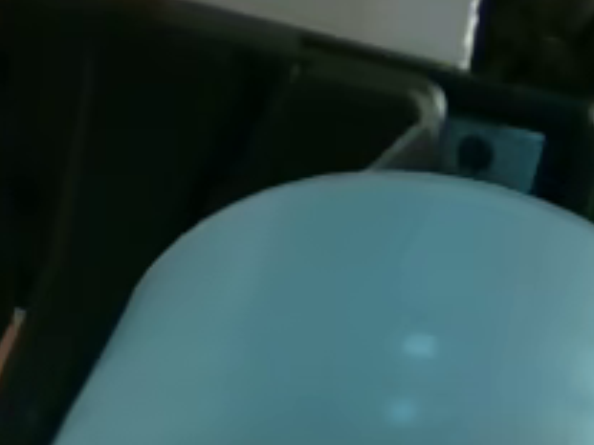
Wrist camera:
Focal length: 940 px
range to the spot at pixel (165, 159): 12.5 centimeters
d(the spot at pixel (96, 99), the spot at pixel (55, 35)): 2.1 centimeters
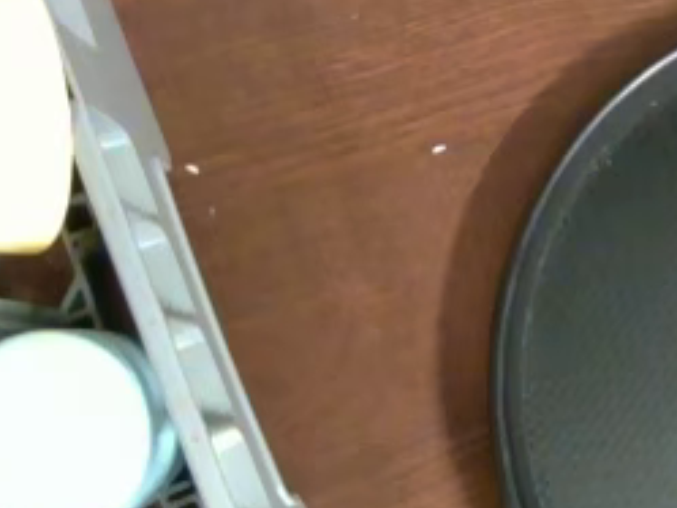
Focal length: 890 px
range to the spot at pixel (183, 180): 41.1 centimeters
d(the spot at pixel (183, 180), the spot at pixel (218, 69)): 5.4 centimeters
